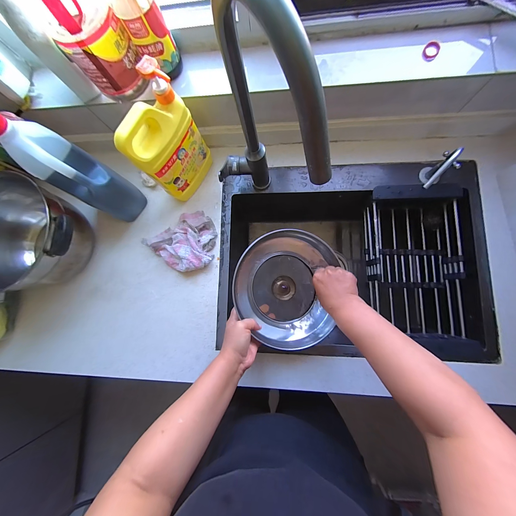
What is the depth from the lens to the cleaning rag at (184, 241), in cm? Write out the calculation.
Edge pixels: (156, 255), (211, 219)
Actual size across the view: about 16.0 cm
Size in the image = sqrt((211 - 156)^2 + (255 - 219)^2) = 66 px
Focal length: about 220 px
Distance from the camera = focal length * actual size / size in the image = 220 * 16.0 / 66 = 53.3 cm
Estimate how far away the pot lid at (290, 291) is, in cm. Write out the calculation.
Edge pixels: (287, 228), (287, 351)
Actual size across the view: about 26.7 cm
Size in the image = 351 - 228 = 123 px
Distance from the camera = focal length * actual size / size in the image = 220 * 26.7 / 123 = 47.8 cm
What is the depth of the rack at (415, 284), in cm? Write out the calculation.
Edge pixels: (418, 184), (435, 354)
Actual size across the view: about 41.3 cm
Size in the image = sqrt((435 - 418)^2 + (354 - 184)^2) = 171 px
Distance from the camera = focal length * actual size / size in the image = 220 * 41.3 / 171 = 53.1 cm
